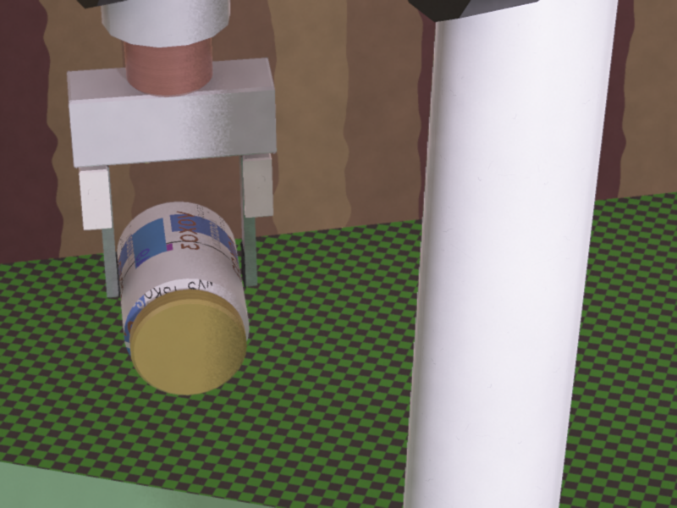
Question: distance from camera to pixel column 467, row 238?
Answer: Approx. 3.3 ft.

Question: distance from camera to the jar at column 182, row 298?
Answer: Approx. 4.6 ft.

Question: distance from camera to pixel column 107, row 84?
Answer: Approx. 4.5 ft.

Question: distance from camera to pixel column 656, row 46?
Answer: Approx. 11.6 ft.

